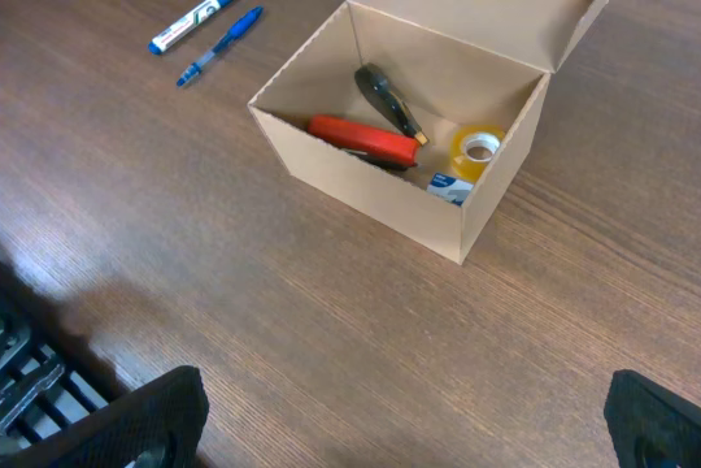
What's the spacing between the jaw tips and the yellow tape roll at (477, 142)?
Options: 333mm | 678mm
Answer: 333mm
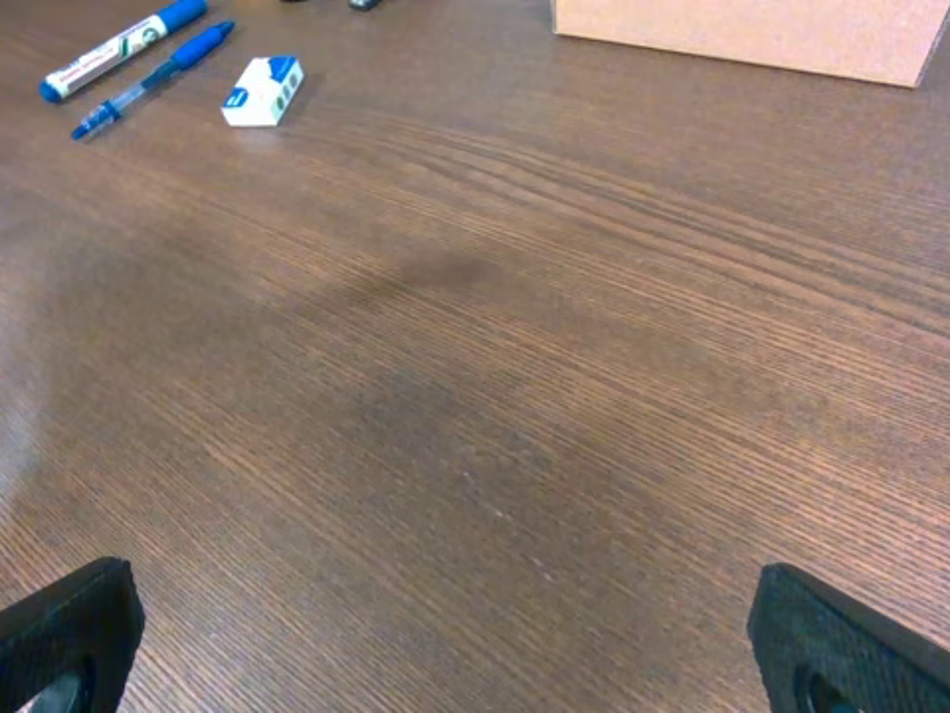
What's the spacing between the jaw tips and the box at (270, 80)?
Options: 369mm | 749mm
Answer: 369mm
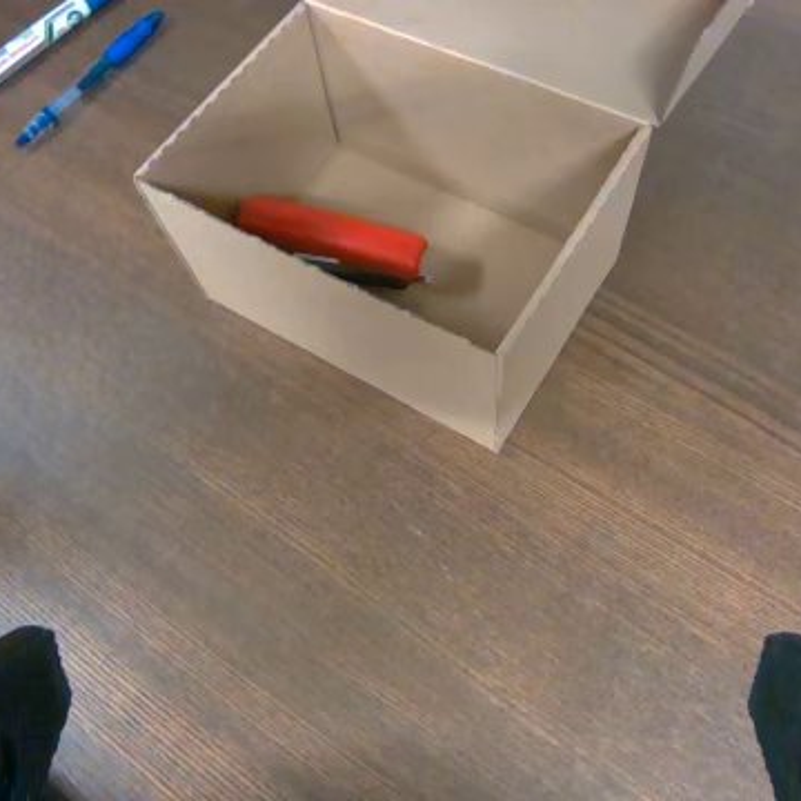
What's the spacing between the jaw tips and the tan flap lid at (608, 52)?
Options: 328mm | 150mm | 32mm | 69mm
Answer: 328mm
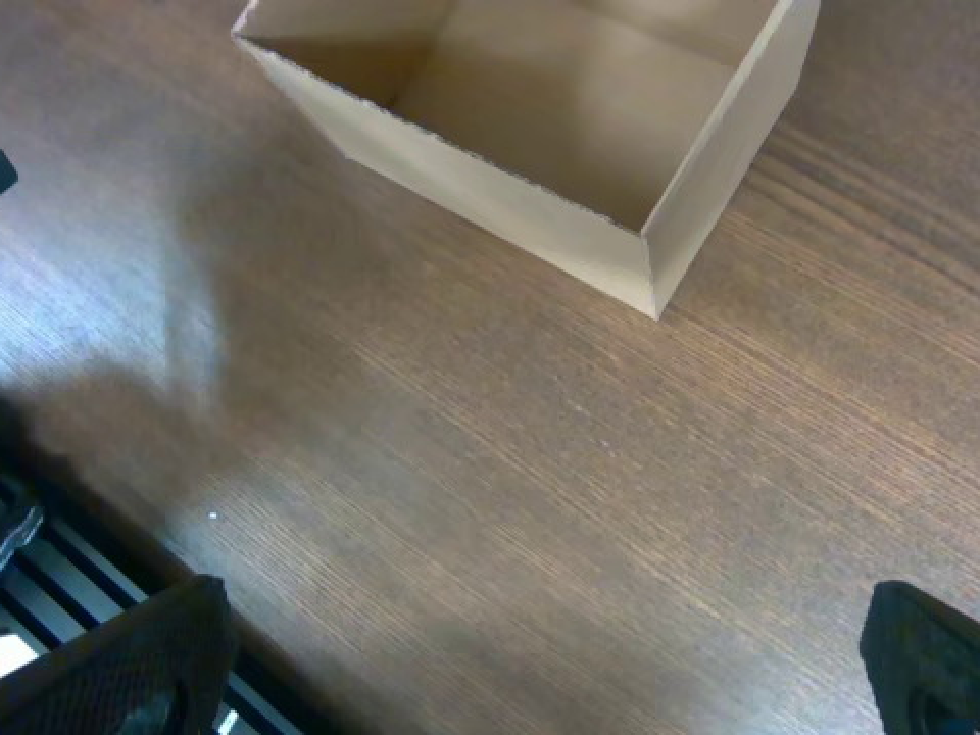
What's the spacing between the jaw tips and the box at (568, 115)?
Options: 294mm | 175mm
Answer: 294mm
